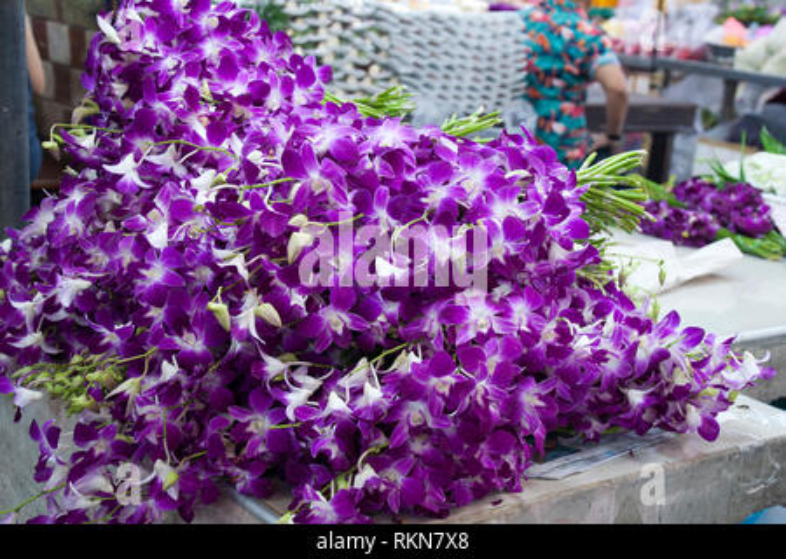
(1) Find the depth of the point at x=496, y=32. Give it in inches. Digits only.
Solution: 147.3
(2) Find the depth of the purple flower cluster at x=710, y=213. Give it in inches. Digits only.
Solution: 121.9
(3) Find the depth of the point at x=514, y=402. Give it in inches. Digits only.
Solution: 78.8
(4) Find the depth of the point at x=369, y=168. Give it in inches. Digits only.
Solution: 79.4
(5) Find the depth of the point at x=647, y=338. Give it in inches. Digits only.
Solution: 81.6
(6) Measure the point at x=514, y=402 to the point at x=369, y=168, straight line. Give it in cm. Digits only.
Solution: 39.3
